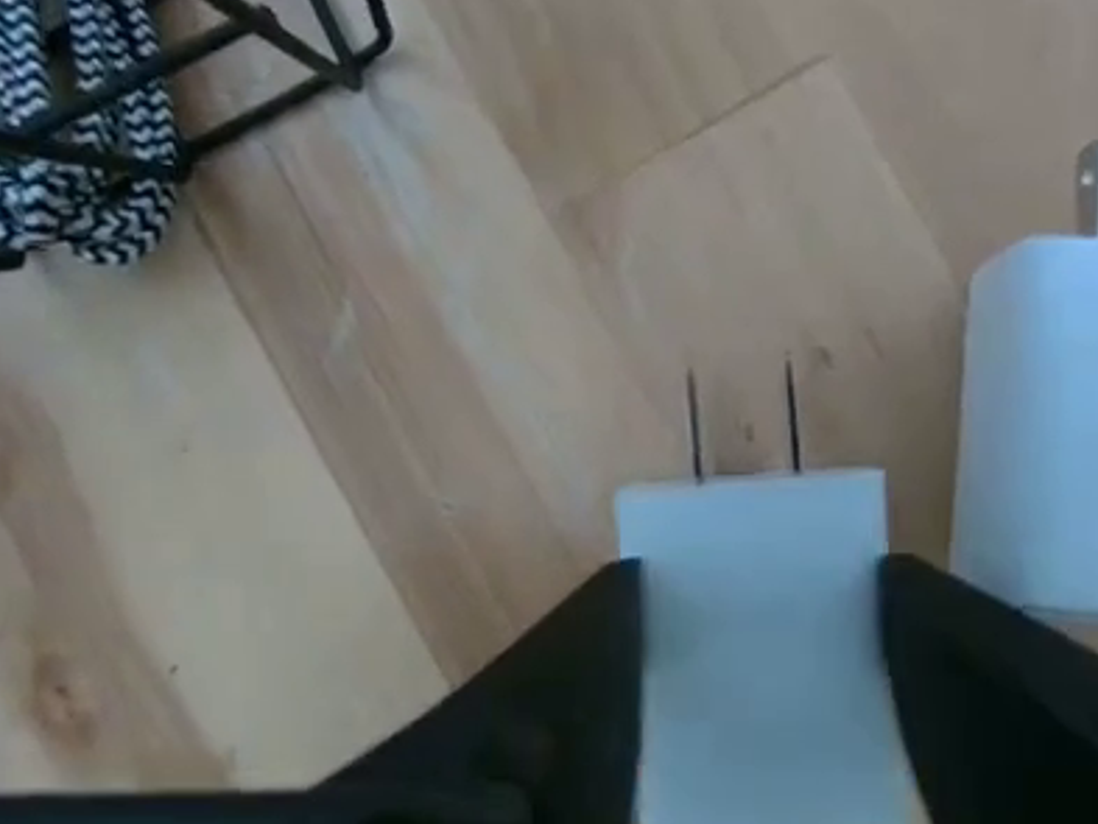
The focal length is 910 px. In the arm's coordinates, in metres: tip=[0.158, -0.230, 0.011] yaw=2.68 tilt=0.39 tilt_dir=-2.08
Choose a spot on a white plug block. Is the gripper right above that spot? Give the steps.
White plug block: at (761, 649)
Spot straight below the gripper: (755, 585)
Gap right in the image ≈ 0.000 m
Gap up in the image ≈ -0.007 m
Image right, in the arm's axes = (cos(yaw), sin(yaw)) = (cos(2.68), sin(2.68)) = (-0.895, 0.445)
Image up, in the arm's axes = (-sin(yaw), cos(yaw)) = (-0.445, -0.895)
Move = gap right × image right + gap up × image up = 0.000 × (-0.895, 0.445) + (-0.007) × (-0.445, -0.895) = (0.003, 0.006) m
Goal = tip + move = (0.158, -0.230) + (0.003, 0.006) = (0.161, -0.224) m
Distance to move = √(0.003² + 0.006²) = 0.007 m
Lined up (within 0.02 m)? 0.007 < 0.02, so yes
